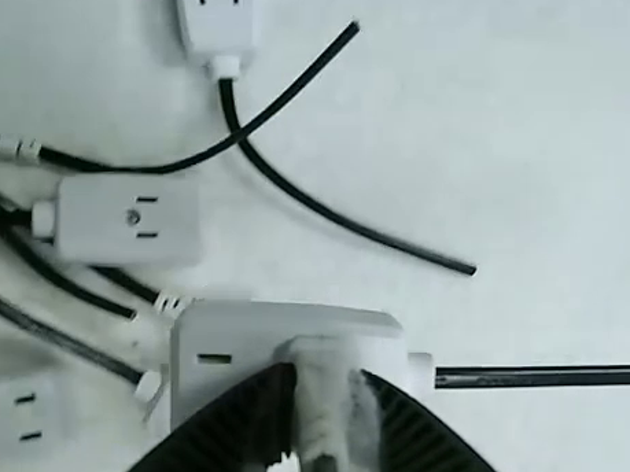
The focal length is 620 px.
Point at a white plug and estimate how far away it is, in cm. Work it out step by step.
Location: (218, 19)
Endpoints: (181, 30), (256, 25)
Size in pixels = sqrt((256 - 181)**2 + (30 - 25)**2) = 75 px
True size ~ 2.6 cm
Depth = focal length * true size / size in pixels = 620 * 2.6 / 75 = 21.5 cm
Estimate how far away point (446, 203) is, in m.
0.25
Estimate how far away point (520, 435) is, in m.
0.26
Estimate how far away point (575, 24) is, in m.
0.27
